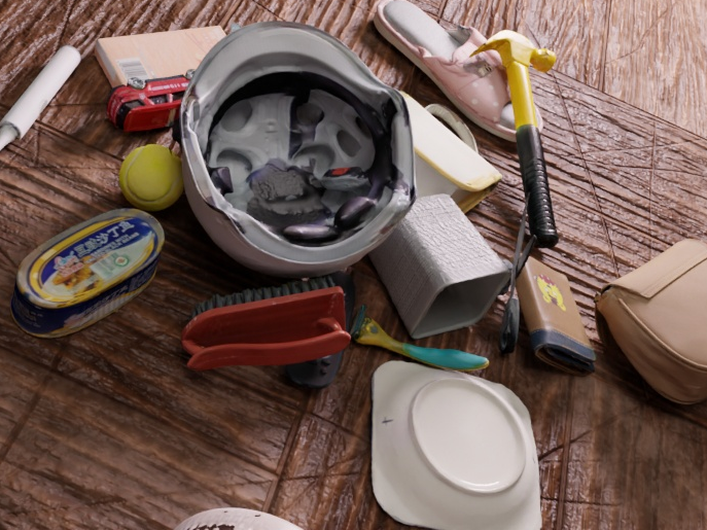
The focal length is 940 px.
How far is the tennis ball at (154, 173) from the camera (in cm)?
92.1
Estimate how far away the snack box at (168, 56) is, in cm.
107.3
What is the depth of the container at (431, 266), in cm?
94.5
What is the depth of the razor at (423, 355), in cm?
89.4
